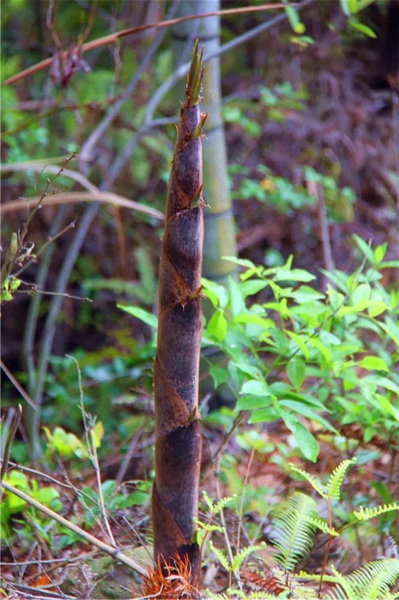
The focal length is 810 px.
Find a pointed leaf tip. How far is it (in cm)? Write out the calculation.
Position in the image: (195, 76)
Edges: (190, 106), (197, 39)
Span in the image = sqrt((197 - 190)^2 + (106 - 39)^2) = 67 px
Actual span: about 10.7 cm
Distance = focal length * actual span / span in the image = 810 * 10.7 / 67 = 129.4 cm
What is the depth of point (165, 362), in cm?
138.7
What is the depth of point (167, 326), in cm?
137.3
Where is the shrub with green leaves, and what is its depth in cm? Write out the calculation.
Position in the image: (308, 347)
Edges: (126, 308), (396, 383)
Span in the image = sqrt((396 - 126)^2 + (383 - 308)^2) = 280 px
Actual span: about 58.1 cm
Distance = focal length * actual span / span in the image = 810 * 58.1 / 280 = 168.1 cm
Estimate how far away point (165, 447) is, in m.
1.41
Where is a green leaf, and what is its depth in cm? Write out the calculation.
Position in the image: (307, 413)
Edges: (280, 400), (337, 431)
Span in the image = sqrt((337 - 280)^2 + (431 - 400)^2) = 65 px
Actual span: about 12.3 cm
Distance = focal length * actual span / span in the image = 810 * 12.3 / 65 = 153.3 cm
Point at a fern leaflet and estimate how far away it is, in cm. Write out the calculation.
Position in the image: (294, 529)
Edges: (286, 569), (301, 493)
Span in the image = sqrt((301 - 286)^2 + (569 - 493)^2) = 77 px
Actual span: about 14.4 cm
Distance = focal length * actual span / span in the image = 810 * 14.4 / 77 = 151.5 cm
